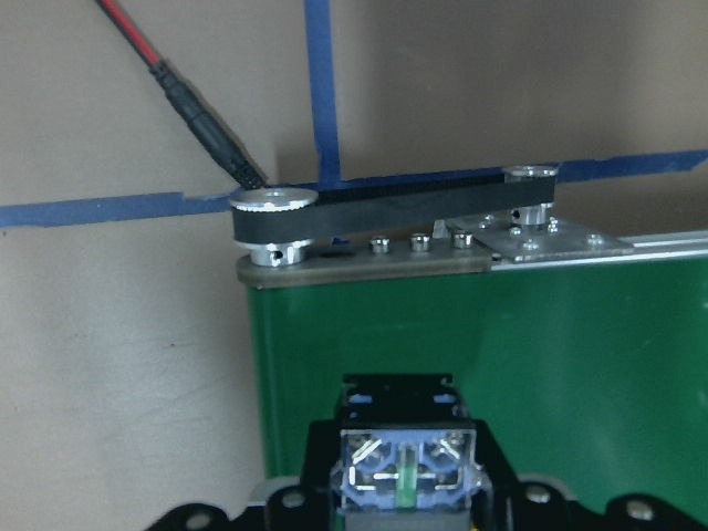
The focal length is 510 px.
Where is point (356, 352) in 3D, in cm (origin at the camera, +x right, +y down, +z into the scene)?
(0.0, 2.8, 17.1)

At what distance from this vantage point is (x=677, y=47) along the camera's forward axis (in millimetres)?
233

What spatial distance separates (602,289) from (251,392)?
163 mm

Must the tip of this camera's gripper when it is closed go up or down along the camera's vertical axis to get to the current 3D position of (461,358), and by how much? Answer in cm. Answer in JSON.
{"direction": "up", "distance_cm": 2.6}

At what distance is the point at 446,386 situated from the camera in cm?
15.0

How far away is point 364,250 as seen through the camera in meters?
0.170

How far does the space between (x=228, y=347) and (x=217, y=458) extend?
0.201 ft

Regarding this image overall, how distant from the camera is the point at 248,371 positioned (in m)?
0.246

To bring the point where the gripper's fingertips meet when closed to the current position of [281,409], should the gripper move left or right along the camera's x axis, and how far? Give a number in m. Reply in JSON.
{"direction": "left", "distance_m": 0.038}

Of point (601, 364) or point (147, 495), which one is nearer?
point (601, 364)

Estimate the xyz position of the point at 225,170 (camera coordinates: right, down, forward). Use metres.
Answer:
(-0.056, -0.041, 0.216)

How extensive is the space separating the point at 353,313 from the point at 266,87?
0.104 m

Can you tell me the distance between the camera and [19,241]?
0.695 ft

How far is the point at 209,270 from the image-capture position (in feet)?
0.749

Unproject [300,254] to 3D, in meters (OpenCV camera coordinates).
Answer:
(-0.018, -0.004, 0.160)

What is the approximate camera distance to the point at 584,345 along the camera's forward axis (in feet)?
0.611

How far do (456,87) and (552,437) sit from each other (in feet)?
0.487

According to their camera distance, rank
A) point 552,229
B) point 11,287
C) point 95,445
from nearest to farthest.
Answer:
point 552,229
point 11,287
point 95,445

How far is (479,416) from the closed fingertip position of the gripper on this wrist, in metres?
0.043

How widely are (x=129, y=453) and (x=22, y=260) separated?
4.08 inches

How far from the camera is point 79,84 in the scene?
0.649ft

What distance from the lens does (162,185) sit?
0.702 ft

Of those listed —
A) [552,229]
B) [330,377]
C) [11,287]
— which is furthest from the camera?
[11,287]

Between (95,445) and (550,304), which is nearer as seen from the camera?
(550,304)

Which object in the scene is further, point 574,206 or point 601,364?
point 574,206

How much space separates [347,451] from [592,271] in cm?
10.5

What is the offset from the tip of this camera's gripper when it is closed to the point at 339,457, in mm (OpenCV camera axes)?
(-17, -10, -33)
